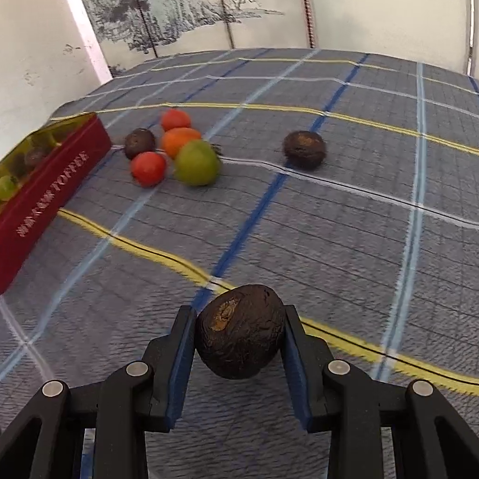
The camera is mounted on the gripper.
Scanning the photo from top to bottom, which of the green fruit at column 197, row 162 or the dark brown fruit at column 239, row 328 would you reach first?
the green fruit
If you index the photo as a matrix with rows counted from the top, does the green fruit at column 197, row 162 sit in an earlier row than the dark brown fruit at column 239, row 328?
yes
